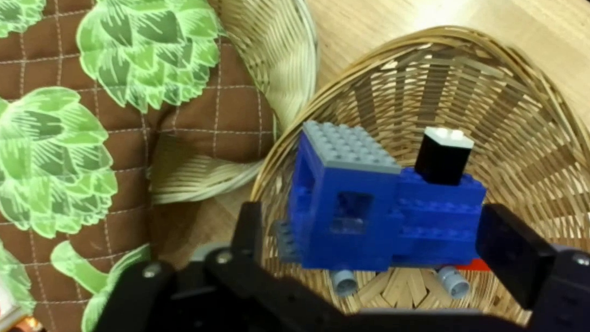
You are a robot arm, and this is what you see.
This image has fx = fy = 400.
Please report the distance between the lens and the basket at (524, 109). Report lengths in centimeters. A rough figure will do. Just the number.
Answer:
18
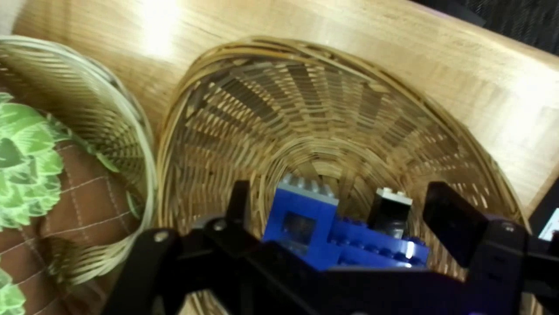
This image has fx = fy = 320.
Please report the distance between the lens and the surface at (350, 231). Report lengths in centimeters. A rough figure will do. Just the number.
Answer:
17
